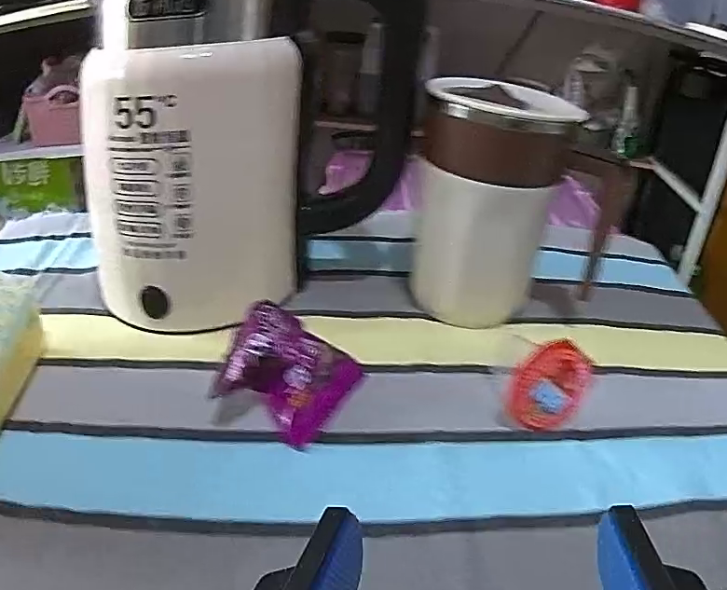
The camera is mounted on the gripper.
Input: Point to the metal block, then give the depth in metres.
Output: I can't answer that: there isn't a metal block in the photo.
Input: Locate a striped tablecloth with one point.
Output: column 397, row 463
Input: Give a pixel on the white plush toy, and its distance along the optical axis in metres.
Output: There isn't a white plush toy in this view.
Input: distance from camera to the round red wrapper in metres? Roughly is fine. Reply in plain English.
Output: Looking through the camera, the round red wrapper is about 0.26 metres away.
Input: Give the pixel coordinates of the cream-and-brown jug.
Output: column 490, row 212
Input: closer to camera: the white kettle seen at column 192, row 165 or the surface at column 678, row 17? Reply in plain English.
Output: Depth-wise, of the white kettle seen at column 192, row 165 and the surface at column 678, row 17, the nearer is the white kettle seen at column 192, row 165.
